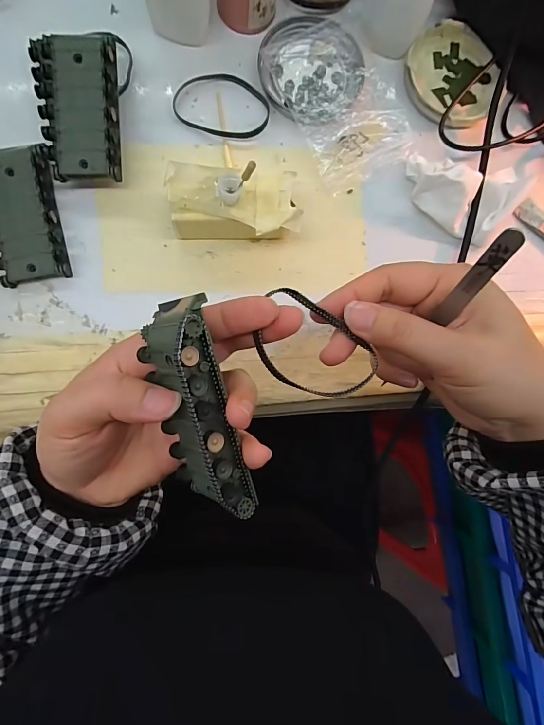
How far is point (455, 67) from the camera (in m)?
0.28
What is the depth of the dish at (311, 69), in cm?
27.7
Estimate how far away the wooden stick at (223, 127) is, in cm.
27.3
